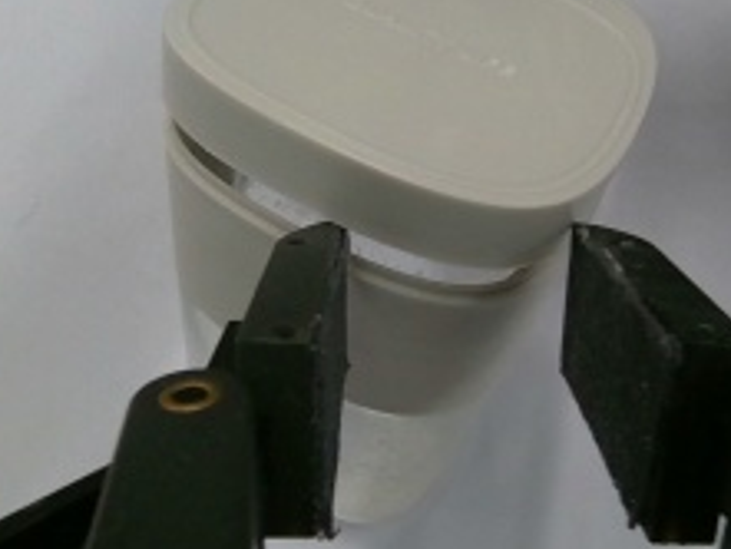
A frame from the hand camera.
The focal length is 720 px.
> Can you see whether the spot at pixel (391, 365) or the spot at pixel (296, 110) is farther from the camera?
spot at pixel (391, 365)
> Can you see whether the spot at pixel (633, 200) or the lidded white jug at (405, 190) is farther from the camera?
spot at pixel (633, 200)
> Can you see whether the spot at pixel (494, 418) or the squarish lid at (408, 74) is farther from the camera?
spot at pixel (494, 418)
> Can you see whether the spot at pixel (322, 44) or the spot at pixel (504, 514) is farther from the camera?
spot at pixel (504, 514)
